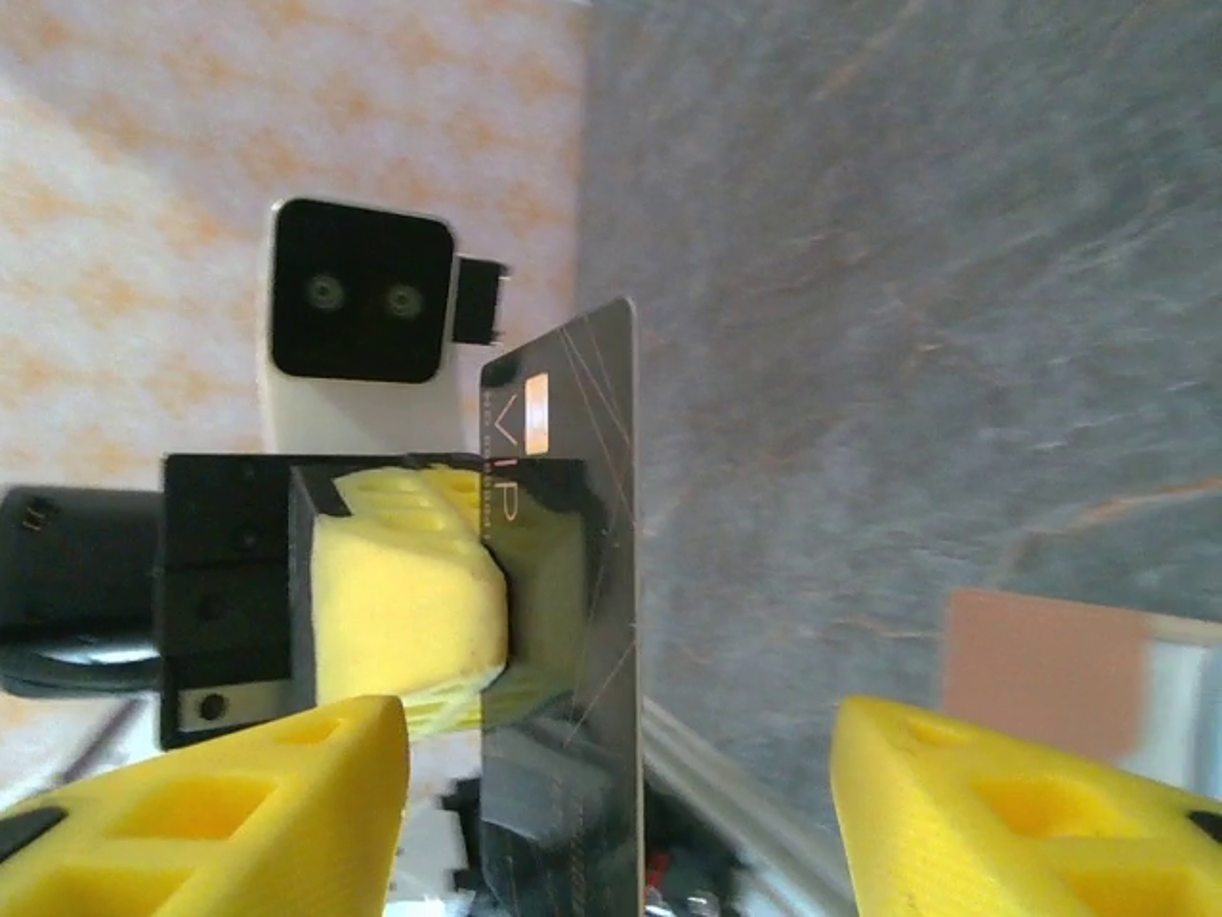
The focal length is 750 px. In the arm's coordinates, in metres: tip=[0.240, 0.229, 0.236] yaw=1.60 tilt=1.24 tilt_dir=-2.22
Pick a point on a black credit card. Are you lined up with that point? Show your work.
Black credit card: at (575, 631)
Where the gripper would land if it went straight down: (621, 733)
Error right in the picture ≈ 0.000 m
Error up in the picture ≈ 0.012 m
Picture right, in the arm's axes = (cos(yaw), sin(yaw)) = (cos(1.60), sin(1.60)) = (-0.029, 1.000)
Picture up, in the arm's axes = (-sin(yaw), cos(yaw)) = (-1.000, -0.029)
Move = error right · picture right + error up · picture up = 0.000 · (-0.029, 1.000) + 0.012 · (-1.000, -0.029) = (-0.012, 0.000) m
Target = tip + move = (0.240, 0.229) + (-0.012, 0.000) = (0.228, 0.229) m
Distance to move = √((-0.012)² + 0.000²) = 0.012 m
Lined up (within 0.02 m)? 0.012 < 0.02, so yes
